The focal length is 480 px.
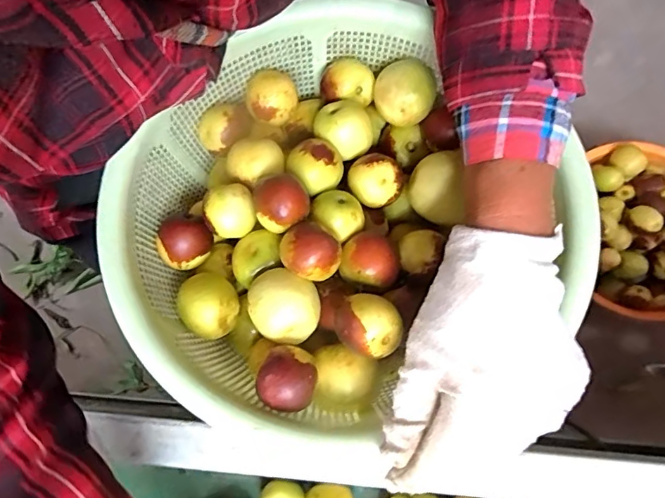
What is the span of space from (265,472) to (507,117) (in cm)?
31.4

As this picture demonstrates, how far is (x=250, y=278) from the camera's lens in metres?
0.326

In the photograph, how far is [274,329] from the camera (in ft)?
0.975

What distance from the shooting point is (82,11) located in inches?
6.15

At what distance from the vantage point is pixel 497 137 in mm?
273

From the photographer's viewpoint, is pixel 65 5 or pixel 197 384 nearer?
pixel 65 5

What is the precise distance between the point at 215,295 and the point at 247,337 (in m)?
0.053

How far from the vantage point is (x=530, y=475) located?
15.31 inches

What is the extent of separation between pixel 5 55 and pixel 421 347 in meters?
0.228

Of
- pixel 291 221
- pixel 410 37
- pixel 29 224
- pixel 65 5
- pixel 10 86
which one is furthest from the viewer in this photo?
pixel 29 224

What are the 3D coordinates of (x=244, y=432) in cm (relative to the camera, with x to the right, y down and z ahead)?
(-7.0, 14.5, 37.9)

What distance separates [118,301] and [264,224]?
10.5 centimetres

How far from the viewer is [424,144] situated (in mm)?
382

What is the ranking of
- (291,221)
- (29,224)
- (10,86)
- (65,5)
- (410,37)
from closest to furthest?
(65,5)
(10,86)
(291,221)
(410,37)
(29,224)

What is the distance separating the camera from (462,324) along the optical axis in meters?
0.249

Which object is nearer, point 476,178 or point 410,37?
point 476,178

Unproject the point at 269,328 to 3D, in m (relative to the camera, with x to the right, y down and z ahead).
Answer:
(-0.040, 0.050, 0.299)

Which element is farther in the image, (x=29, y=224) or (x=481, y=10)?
(x=29, y=224)

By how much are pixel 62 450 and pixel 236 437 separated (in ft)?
0.417

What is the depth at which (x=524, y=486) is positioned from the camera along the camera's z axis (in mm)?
390

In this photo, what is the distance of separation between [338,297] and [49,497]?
0.704 feet

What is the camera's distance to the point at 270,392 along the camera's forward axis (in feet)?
0.923

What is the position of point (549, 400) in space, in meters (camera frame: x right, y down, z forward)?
(0.110, 0.077, 0.256)
